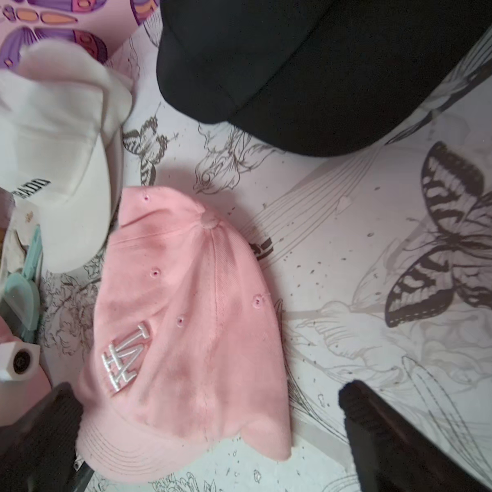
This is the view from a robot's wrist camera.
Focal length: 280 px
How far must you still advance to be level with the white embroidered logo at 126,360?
69 millimeters forward.

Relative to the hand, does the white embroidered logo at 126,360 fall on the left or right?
Confirmed: left.

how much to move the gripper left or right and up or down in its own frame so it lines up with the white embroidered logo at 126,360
Move 56 millimeters left and 60 millimeters down.

